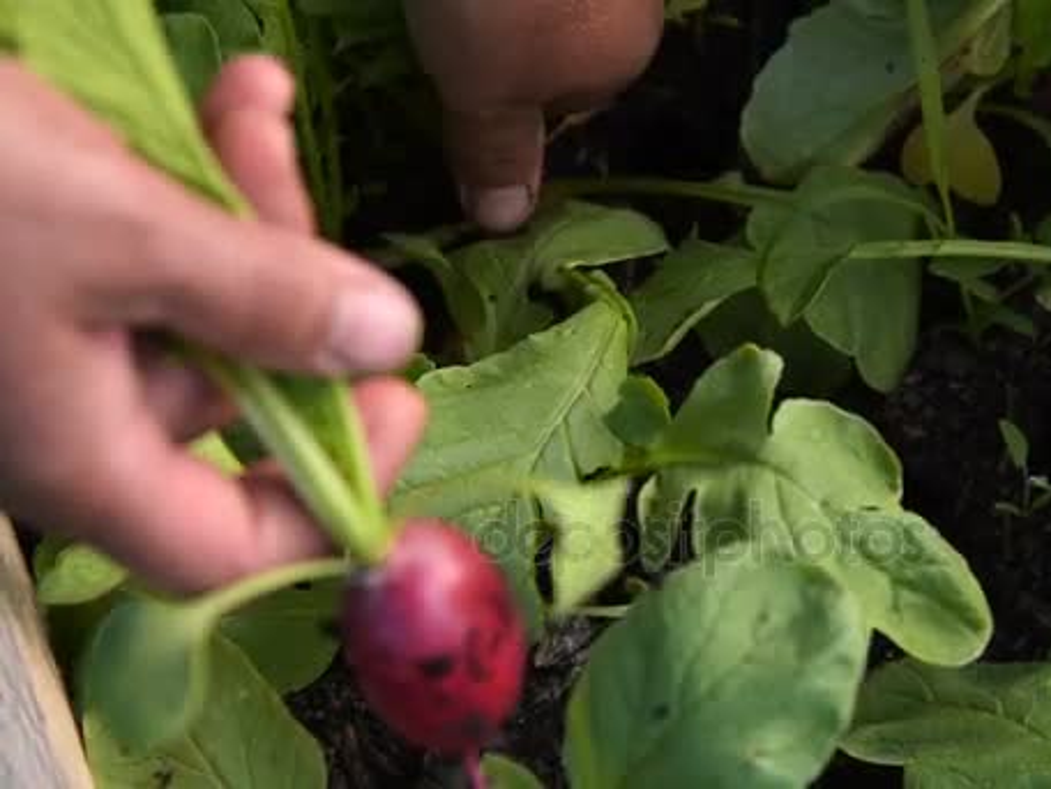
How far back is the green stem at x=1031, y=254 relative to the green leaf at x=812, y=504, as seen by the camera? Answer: Around 11.8 cm
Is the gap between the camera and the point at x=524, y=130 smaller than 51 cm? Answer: Nope
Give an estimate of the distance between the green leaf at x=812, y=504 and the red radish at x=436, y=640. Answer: Around 18.9 cm
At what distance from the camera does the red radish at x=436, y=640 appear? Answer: Around 47.9 cm
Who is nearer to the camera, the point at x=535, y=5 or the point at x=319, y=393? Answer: The point at x=319, y=393
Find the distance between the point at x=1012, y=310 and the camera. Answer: Around 82.4 cm
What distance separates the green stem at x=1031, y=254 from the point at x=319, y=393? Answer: Around 32.1 cm
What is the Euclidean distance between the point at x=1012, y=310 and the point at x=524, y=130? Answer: Around 15.2 cm
